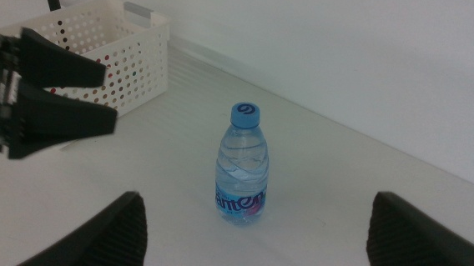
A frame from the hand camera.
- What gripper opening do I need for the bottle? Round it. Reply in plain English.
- 6cm or so.
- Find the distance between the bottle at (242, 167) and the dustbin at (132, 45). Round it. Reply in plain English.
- I get 31cm.
